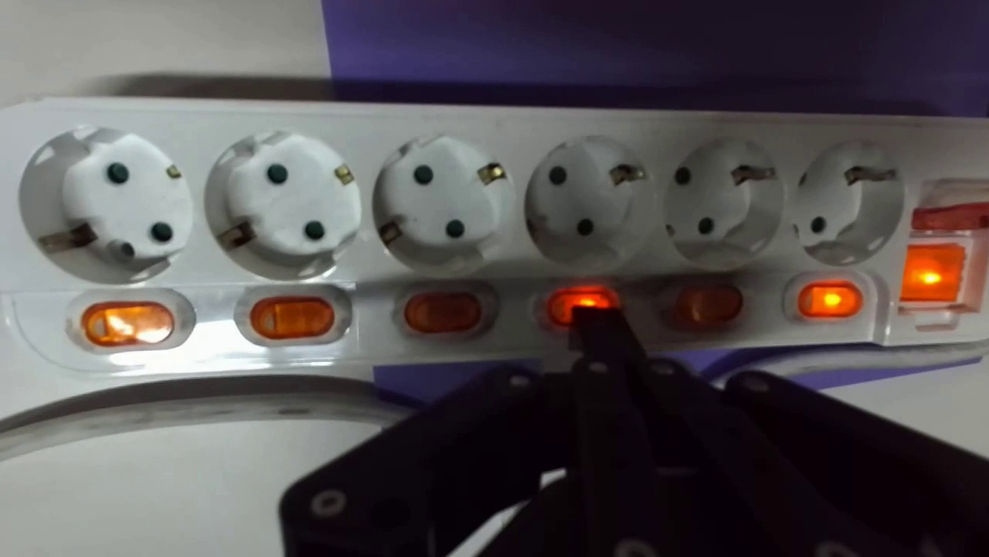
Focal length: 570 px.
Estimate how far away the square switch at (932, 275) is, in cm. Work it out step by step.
Actual size: about 2.0 cm
Endpoints: (932, 302), (933, 243)
Apparent size = sqrt((933 - 932)^2 + (302 - 243)^2) = 59 px
Depth = focal length * actual size / apparent size = 570 * 2.0 / 59 = 19.3 cm
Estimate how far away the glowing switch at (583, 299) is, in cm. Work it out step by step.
Actual size: about 2.1 cm
Endpoints: (546, 314), (611, 289)
Apparent size = sqrt((611 - 546)^2 + (314 - 289)^2) = 70 px
Depth = focal length * actual size / apparent size = 570 * 2.1 / 70 = 17.1 cm
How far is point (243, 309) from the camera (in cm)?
15.6
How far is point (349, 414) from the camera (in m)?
0.195
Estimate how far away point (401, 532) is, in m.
0.088
